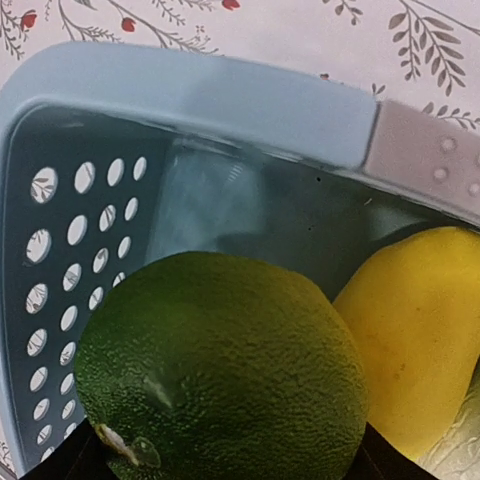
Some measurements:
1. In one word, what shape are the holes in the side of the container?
Oval
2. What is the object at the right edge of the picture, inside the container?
It is a smooth yellow fruit that looks like a mango.
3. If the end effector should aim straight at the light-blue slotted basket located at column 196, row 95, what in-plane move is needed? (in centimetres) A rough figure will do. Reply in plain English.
Shift it 0 cm left and 9 cm up.
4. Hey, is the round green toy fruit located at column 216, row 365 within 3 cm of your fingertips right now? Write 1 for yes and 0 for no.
0
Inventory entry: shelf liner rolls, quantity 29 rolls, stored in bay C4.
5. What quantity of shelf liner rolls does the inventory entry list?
The entry lists 29 rolls.
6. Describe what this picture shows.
A green citrus-like fruit is held by a gripper over a blue-grey plastic basket with a yellow fruit in it, on a cloth with a leafy print.
